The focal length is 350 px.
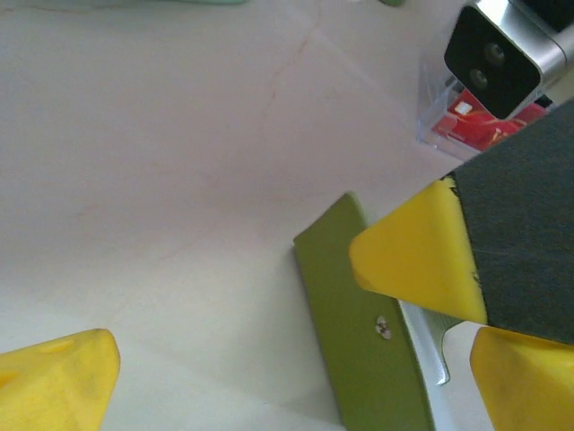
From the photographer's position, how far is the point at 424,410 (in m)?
0.125

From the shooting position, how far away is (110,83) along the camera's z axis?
20.3 centimetres

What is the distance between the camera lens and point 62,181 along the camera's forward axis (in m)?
0.176

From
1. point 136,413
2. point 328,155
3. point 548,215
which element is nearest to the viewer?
point 548,215

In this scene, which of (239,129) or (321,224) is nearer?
(321,224)

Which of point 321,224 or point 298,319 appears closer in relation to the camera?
point 321,224

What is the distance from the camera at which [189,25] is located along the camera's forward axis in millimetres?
239

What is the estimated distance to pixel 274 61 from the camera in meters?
0.256

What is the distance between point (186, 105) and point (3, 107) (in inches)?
3.61

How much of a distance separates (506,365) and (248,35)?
254 millimetres

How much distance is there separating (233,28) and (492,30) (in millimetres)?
183

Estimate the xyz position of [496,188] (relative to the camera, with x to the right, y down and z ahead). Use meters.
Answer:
(0.046, -0.006, 0.077)

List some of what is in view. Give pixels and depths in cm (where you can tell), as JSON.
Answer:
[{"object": "olive-green folding card holder", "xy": [359, 342], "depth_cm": 15.6}, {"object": "clear rack", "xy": [430, 127]}]

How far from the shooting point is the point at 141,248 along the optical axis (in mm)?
179

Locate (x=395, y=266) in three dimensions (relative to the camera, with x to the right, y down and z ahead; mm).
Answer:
(28, 13, 92)

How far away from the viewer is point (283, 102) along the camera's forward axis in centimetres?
24.6

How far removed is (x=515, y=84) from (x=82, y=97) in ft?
0.688

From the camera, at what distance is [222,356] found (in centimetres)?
17.5
